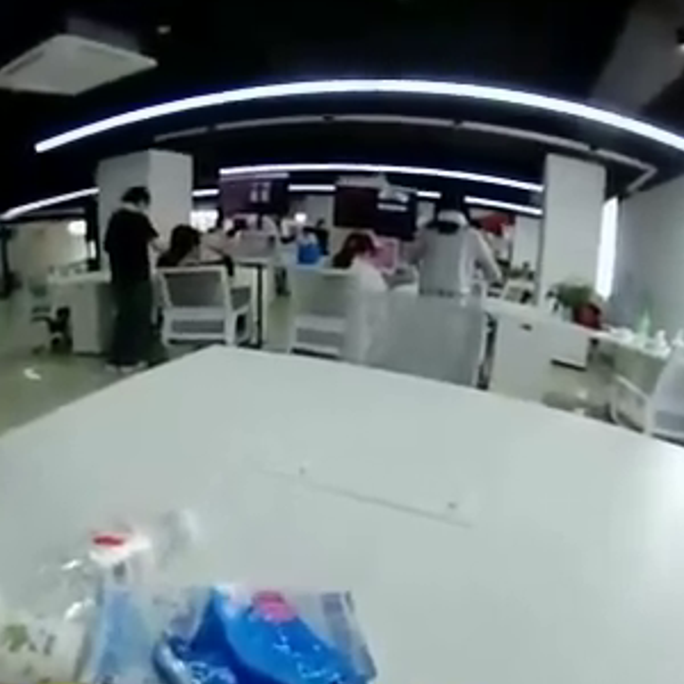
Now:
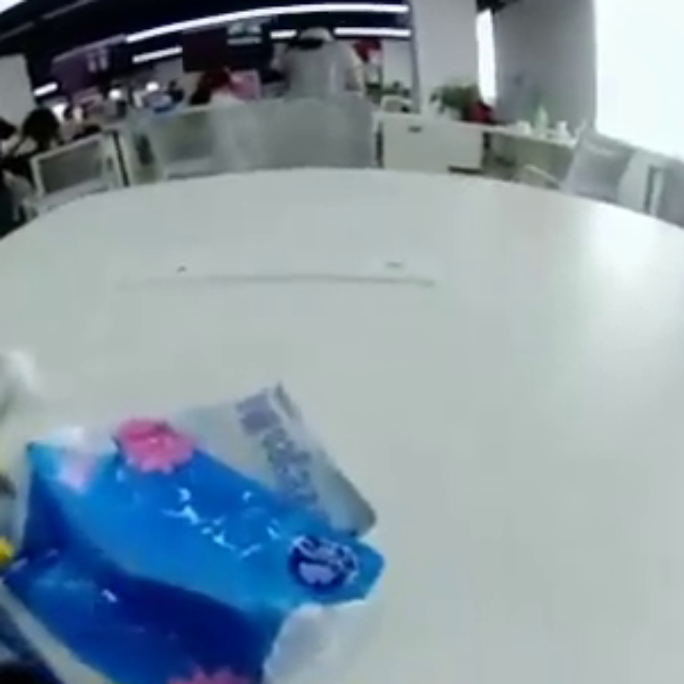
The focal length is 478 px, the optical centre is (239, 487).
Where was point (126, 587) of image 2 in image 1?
[246, 674]
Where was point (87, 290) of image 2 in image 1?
[232, 462]
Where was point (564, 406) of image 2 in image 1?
[521, 633]
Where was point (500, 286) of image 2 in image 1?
[521, 534]
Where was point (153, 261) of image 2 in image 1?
[283, 451]
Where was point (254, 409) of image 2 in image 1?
[330, 600]
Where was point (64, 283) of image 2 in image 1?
[213, 446]
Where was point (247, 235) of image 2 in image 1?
[355, 448]
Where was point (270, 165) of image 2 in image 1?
[389, 354]
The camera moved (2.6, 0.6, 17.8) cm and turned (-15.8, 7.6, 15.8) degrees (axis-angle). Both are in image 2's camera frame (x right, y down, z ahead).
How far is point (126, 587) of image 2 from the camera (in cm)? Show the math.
Same point in image 1: (246, 674)
Lens distortion: too large to triangulate
Estimated depth ~ 15.5 cm
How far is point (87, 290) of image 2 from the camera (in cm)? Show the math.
Same point in image 1: (232, 462)
Lens distortion: too large to triangulate
Estimated depth ~ 43.6 cm
